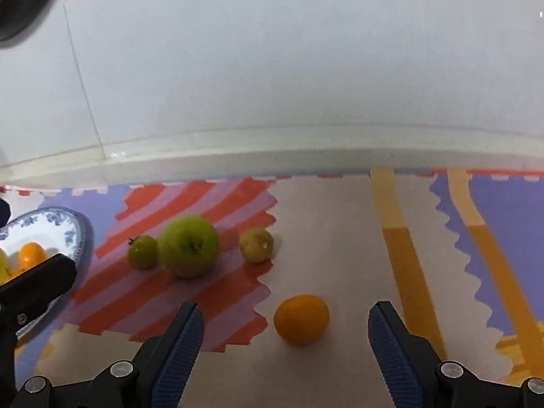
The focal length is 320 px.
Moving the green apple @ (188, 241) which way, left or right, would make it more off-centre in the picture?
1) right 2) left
2

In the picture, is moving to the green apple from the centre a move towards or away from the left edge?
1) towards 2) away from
1

